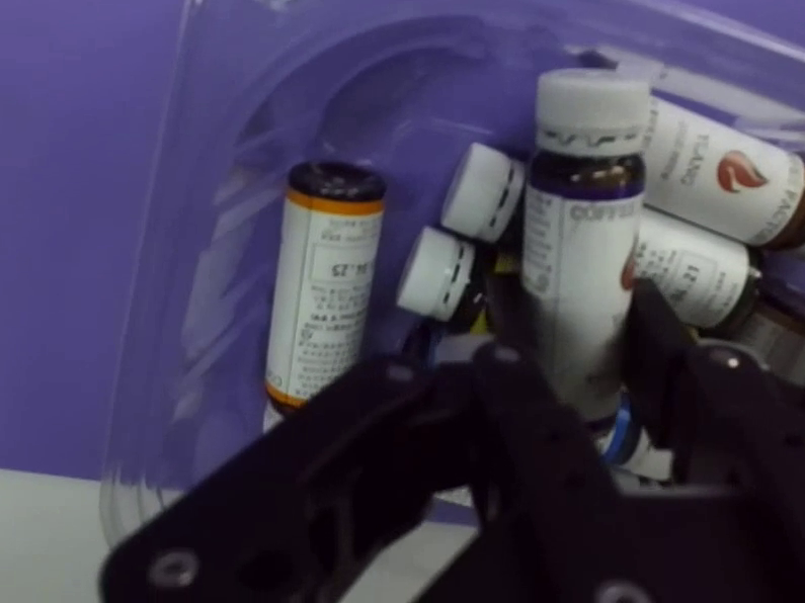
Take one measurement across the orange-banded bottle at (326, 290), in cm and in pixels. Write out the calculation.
Physical size ≈ 2.3 cm
Edge pixels: (275, 284), (369, 296)
Size in the image = sqrt((369 - 275)^2 + (296 - 284)^2) = 95 px
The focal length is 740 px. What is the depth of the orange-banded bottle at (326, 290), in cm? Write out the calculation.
Distance = focal length * physical size / size in the image = 740 * 2.3 / 95 = 17.9 cm
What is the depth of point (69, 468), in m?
0.227
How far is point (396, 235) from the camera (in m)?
0.197
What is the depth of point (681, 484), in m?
0.129
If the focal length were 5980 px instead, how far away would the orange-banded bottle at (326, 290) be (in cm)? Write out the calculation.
Distance = focal length * physical size / size in the image = 5980 * 2.3 / 95 = 144.8 cm
